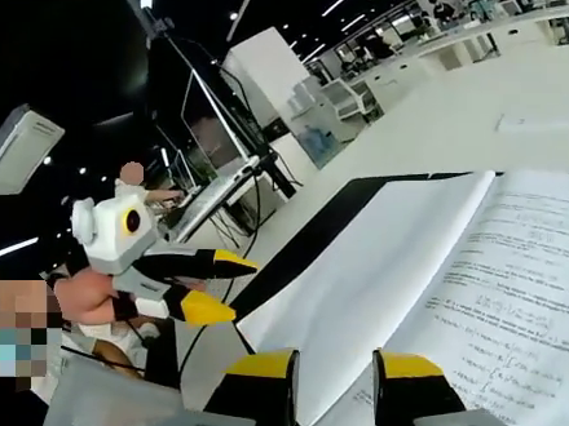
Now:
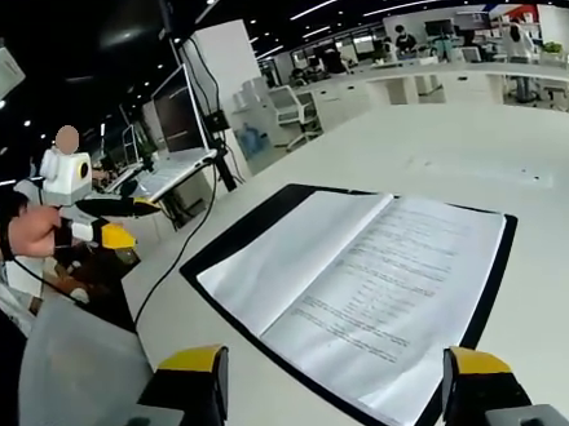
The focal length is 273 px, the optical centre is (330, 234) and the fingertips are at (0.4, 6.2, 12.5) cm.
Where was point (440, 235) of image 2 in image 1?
out of view
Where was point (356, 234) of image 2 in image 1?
[456, 239]
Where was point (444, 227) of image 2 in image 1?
out of view
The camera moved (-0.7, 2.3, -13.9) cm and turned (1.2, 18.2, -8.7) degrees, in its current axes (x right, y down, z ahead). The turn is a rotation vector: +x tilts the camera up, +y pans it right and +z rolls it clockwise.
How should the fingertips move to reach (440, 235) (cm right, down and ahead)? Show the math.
In image 1: out of view, so can't triangulate
Depth by eye ≈ 32.8 cm
Right of the camera ≈ 14.0 cm
Down from the camera ≈ 0.2 cm
Offset = (right, down, depth) - fingertips = (14.0, 0.2, 32.8) - (0.4, 6.2, 12.5) = (13.6, -6.0, 20.3) cm
Between the fingers? no
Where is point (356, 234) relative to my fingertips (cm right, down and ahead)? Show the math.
In image 1: (456, 239)
Lens distortion: too large to triangulate
Depth by eye ≈ 38.0 cm
Right of the camera = (x - centre x) · depth / focal length = (356 - 330) · 38.0 / 273 = 3.6 cm
Down from the camera = (y - centre y) · depth / focal length = (234 - 234) · 38.0 / 273 = 0.0 cm
Offset = (right, down, depth) - fingertips = (3.6, 0.0, 38.0) - (0.4, 6.2, 12.5) = (3.2, -6.2, 25.5) cm
Between the fingers? no
